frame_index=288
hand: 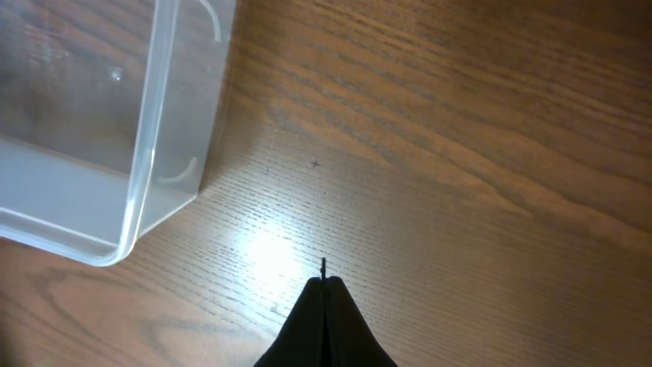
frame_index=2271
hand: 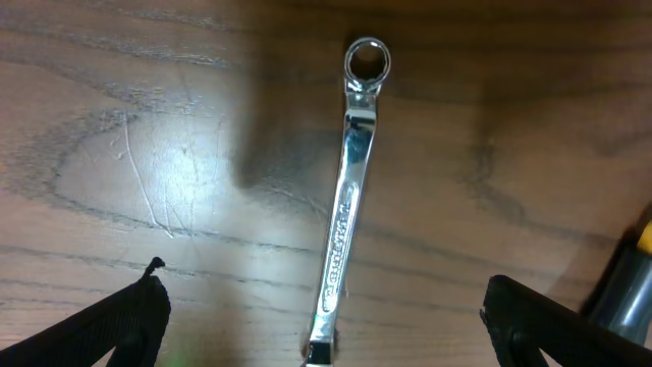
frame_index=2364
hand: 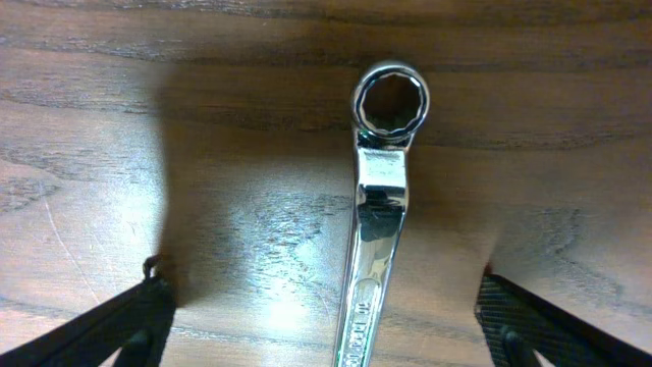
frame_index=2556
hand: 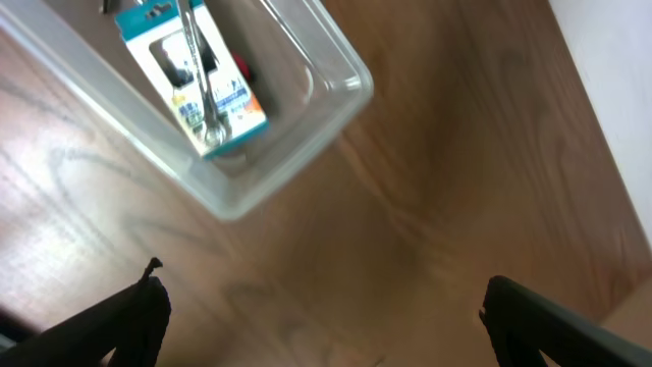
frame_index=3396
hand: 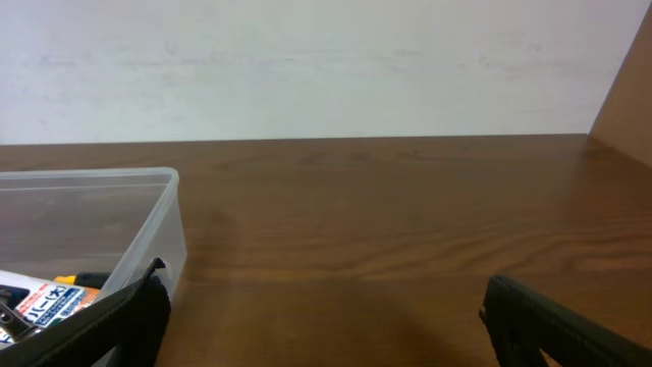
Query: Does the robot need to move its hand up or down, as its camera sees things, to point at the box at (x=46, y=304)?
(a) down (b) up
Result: (a)
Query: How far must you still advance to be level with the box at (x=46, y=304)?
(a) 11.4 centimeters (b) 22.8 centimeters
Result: (a)
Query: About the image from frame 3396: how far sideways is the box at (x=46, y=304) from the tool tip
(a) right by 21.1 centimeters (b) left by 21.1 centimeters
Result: (b)
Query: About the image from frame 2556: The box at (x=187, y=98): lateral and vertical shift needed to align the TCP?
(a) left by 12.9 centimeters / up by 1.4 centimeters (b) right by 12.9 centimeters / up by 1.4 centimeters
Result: (a)
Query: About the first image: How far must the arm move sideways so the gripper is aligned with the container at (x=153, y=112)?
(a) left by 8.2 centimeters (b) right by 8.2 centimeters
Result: (a)
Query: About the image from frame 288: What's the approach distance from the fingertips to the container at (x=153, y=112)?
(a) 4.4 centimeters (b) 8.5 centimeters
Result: (b)
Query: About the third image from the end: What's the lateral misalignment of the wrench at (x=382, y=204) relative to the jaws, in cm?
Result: Right by 1.3 centimeters.
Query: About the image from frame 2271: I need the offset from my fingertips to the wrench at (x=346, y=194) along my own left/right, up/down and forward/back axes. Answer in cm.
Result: Right by 0.9 centimeters / up by 1.7 centimeters / forward by 3.6 centimeters.
